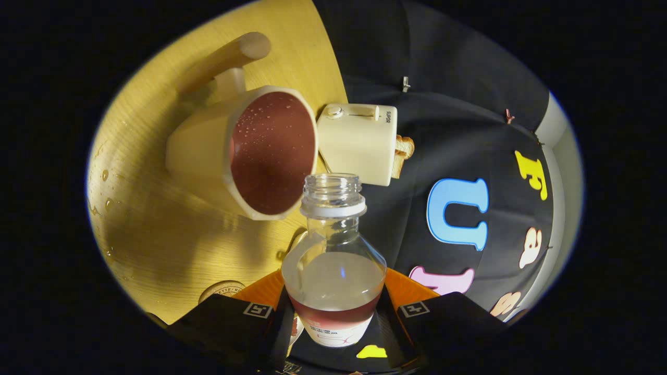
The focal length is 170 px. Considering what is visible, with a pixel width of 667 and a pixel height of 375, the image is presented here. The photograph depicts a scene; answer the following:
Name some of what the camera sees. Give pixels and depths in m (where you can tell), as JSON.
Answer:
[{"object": "cream cup", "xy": [245, 151]}, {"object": "wooden rod", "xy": [224, 60]}, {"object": "clear plastic bottle", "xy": [333, 260]}, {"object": "round coaster", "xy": [221, 290], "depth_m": 0.146}, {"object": "cream toaster", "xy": [359, 143], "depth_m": 0.292}, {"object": "wooden table", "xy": [167, 245]}]

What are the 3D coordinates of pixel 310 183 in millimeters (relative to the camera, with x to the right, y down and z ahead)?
(-14, -6, 86)

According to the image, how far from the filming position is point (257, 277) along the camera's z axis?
0.726 feet

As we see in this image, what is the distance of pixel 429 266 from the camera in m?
0.492

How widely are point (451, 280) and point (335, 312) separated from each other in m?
0.636

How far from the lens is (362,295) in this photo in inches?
3.06

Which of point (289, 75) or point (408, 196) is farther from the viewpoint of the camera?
point (408, 196)

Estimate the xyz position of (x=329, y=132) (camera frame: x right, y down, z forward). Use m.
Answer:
(-0.014, -0.134, 0.300)

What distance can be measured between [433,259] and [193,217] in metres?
0.658

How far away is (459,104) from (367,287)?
1.075m

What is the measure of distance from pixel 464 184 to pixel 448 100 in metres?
0.568

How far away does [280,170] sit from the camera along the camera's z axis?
4.96 inches

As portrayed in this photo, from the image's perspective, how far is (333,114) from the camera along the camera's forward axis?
0.990 feet

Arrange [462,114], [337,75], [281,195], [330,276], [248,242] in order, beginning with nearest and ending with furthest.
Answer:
[330,276] < [281,195] < [248,242] < [337,75] < [462,114]

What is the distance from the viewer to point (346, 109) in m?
0.307

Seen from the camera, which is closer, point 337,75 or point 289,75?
point 289,75

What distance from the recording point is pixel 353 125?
0.287m

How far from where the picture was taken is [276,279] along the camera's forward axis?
0.107 m
